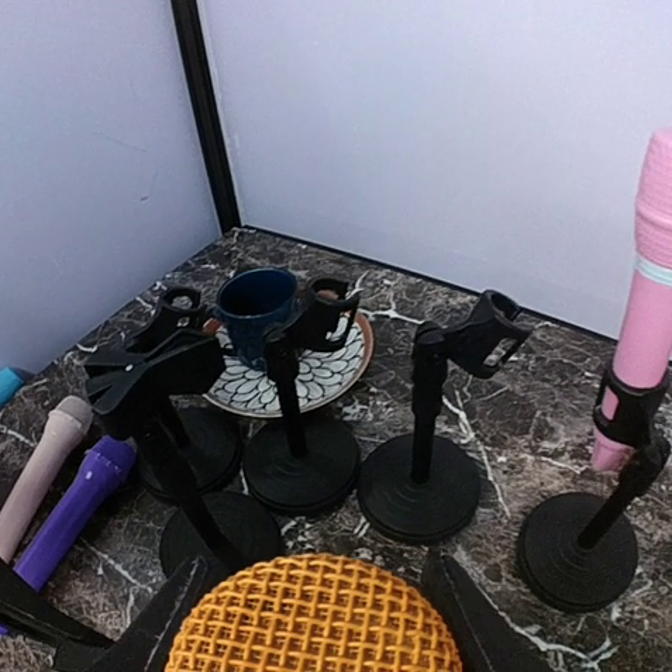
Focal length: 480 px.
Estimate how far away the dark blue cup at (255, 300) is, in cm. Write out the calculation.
Actual size ≈ 9.8 cm
Edge pixels: (233, 346), (272, 268)
Apparent size = √((272 - 233)² + (346 - 268)²) = 87 px
Distance from the camera = focal length × actual size / apparent size = 480 × 9.8 / 87 = 54.1 cm
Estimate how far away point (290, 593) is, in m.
0.059
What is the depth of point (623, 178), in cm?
43.1
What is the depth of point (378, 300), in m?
0.629
